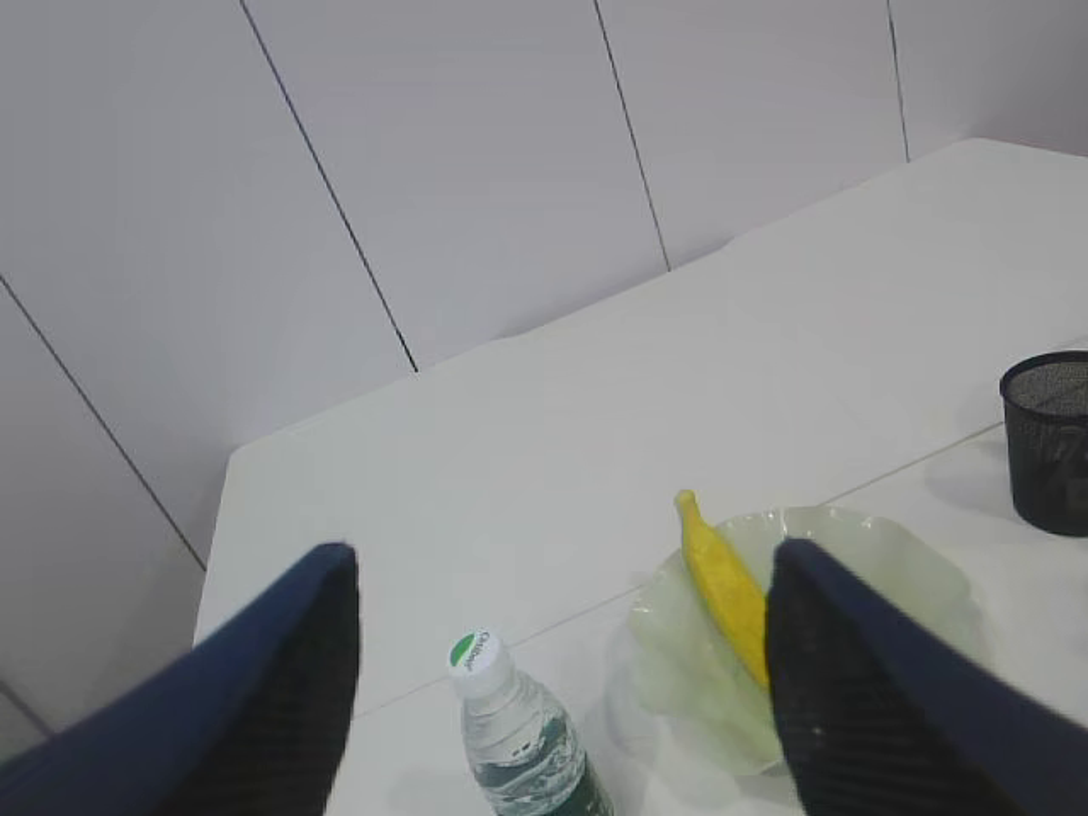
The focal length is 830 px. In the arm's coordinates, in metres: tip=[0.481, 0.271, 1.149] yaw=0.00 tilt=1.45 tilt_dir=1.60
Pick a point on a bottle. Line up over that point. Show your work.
Bottle: at (527, 755)
Spot straight below the gripper: below the image
Offset right in the image ~ -0.091 m
Offset up in the image ~ 0.200 m
Image right, in the arm's axes = (cos(yaw), sin(yaw)) = (cos(0.00), sin(0.00)) = (1.000, 0.000)
Image up, in the arm's axes = (-sin(yaw), cos(yaw)) = (0.000, 1.000)
Move = offset right * image right + offset up * image up = -0.091 * (1.000, 0.000) + 0.200 * (0.000, 1.000) = (-0.091, 0.200) m
New position = tip + move = (0.481, 0.271) + (-0.091, 0.200) = (0.390, 0.471) m
Distance to move = sqrt((-0.091)**2 + 0.200**2) = 0.220 m
Lined up already (within 0.02 m)? 0.220 >= 0.02, so no
